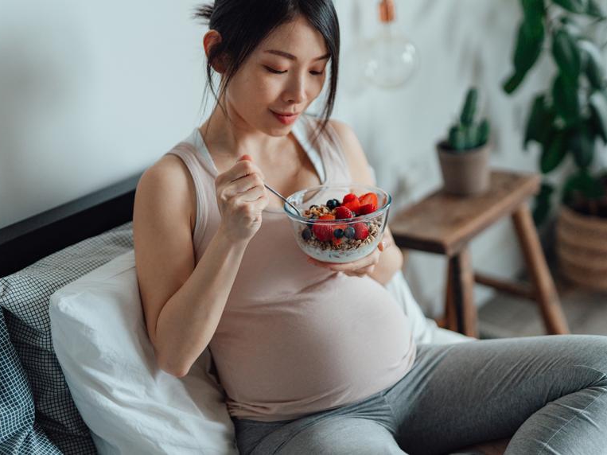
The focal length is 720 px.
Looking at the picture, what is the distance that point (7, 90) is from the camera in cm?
128

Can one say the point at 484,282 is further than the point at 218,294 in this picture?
Yes

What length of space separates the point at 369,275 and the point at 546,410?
1.36 feet

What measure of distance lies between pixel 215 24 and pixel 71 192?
1.54ft

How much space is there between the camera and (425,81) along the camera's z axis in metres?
2.23

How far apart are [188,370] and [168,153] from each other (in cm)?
37

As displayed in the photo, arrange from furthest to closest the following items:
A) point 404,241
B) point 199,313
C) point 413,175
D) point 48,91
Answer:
1. point 413,175
2. point 404,241
3. point 48,91
4. point 199,313

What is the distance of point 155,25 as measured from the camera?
4.86ft

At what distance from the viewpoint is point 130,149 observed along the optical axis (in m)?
1.50

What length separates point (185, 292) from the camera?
3.70 feet

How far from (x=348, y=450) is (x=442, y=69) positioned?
149 centimetres

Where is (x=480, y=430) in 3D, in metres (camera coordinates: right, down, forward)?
(0.31, 0.36, 1.25)

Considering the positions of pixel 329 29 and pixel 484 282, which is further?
pixel 484 282

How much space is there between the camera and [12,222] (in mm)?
1328

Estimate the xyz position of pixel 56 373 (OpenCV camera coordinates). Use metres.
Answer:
(-0.41, 0.24, 1.20)

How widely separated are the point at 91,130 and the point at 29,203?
0.61 feet

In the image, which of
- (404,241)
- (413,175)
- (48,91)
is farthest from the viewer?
(413,175)

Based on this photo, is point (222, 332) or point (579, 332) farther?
point (579, 332)

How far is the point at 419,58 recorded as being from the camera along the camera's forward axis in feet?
6.80

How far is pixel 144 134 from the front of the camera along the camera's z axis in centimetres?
152

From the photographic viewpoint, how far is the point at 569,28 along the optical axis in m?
2.22

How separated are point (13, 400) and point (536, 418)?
0.83m

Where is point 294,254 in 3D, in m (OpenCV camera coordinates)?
(-0.02, 0.05, 1.26)
